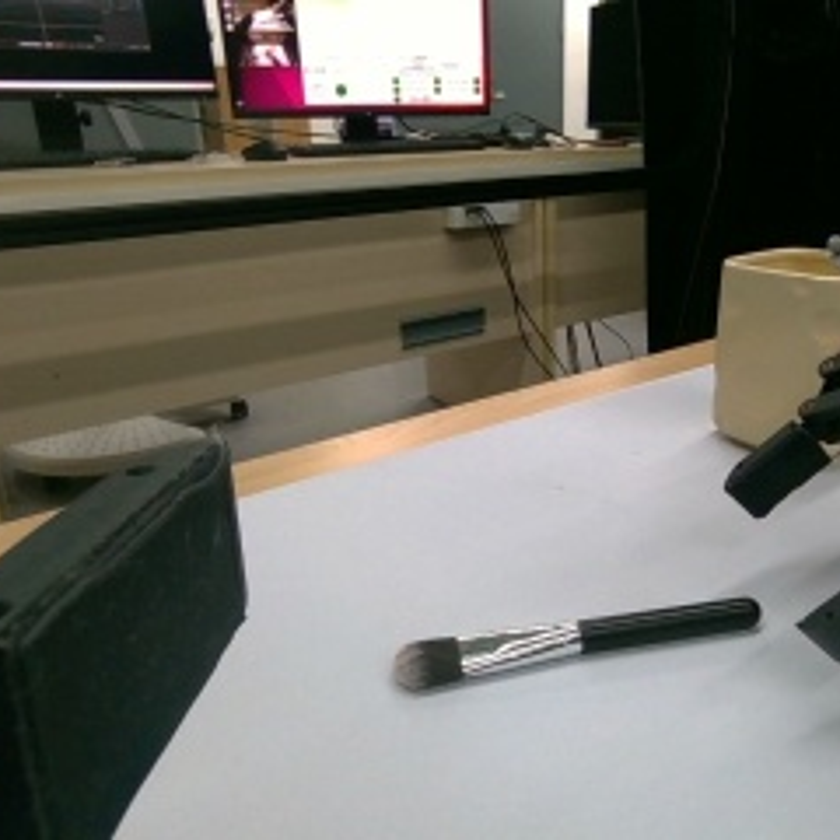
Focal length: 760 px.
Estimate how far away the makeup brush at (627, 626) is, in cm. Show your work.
Real span ≈ 14.0 cm
Opposite edges: (398, 670), (756, 602)
Span in pixels = √((756 - 398)² + (670 - 602)²) = 364 px
Distance = focal length · real span / span in pixels = 760 · 14.0 / 364 = 29.2 cm
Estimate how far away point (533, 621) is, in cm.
30.8
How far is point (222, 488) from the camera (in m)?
0.086
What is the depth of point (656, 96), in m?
1.441
